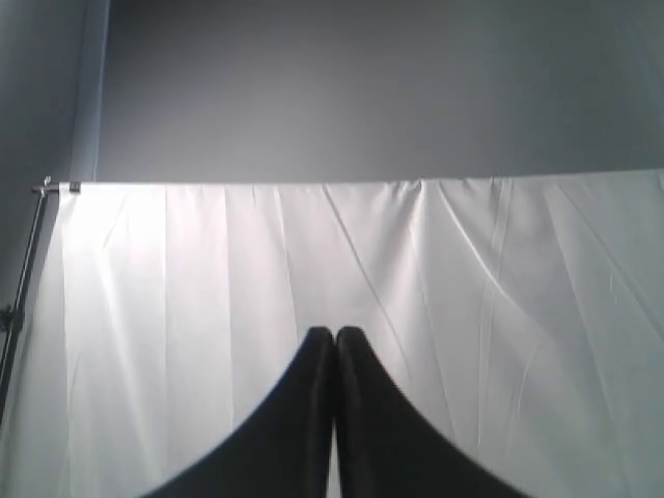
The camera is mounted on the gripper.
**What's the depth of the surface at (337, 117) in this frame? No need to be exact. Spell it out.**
One hundred twenty-seven centimetres

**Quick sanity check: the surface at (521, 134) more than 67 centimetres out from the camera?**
Yes

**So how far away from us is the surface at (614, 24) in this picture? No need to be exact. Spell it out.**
One hundred forty-two centimetres

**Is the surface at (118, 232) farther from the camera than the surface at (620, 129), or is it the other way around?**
The surface at (620, 129)

